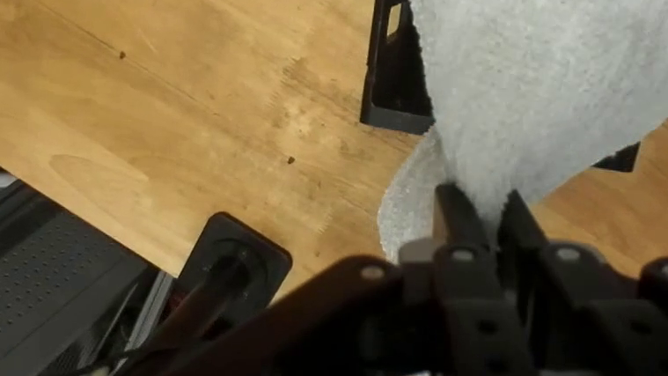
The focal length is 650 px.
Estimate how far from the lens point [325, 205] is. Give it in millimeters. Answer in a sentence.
That's 498 mm.
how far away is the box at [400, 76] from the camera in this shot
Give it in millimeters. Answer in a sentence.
It's about 328 mm away.
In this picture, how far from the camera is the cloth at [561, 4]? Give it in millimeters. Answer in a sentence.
It's 152 mm away.
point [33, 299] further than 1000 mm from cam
yes
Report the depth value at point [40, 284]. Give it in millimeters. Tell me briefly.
Approximately 1232 mm.
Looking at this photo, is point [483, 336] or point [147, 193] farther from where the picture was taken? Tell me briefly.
Point [147, 193], I'd say.
